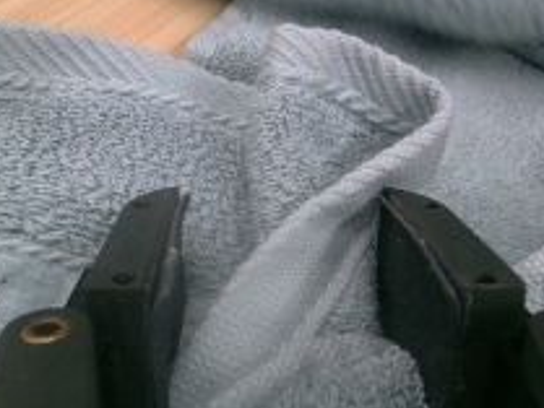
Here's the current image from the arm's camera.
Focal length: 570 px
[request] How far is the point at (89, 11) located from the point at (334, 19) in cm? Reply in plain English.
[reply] About 6.9 centimeters apart.
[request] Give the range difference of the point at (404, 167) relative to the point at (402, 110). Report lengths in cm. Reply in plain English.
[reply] Roughly -2.5 centimeters.
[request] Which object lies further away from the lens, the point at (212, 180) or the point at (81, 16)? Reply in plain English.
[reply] The more distant is the point at (81, 16).
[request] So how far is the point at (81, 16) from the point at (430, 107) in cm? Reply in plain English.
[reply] The distance is about 9.1 centimeters.
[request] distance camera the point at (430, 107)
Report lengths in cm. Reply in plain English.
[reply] I'd estimate 13.3 centimeters.
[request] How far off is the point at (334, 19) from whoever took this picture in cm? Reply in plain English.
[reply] About 16.6 centimeters from the camera.
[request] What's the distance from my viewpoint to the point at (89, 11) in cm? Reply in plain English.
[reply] Roughly 14.7 centimeters.
